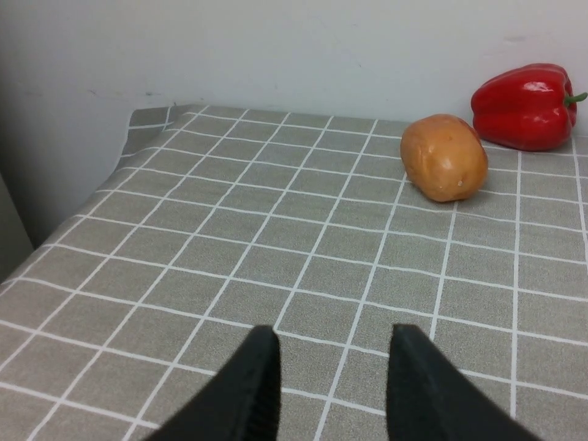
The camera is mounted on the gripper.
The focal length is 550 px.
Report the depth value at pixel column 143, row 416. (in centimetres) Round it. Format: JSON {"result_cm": 29}
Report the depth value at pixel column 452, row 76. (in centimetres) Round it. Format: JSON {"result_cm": 54}
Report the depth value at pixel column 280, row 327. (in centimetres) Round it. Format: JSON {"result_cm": 34}
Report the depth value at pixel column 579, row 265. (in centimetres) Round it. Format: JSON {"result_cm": 37}
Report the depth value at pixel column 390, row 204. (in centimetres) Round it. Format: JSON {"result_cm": 45}
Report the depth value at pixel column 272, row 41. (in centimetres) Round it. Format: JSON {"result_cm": 57}
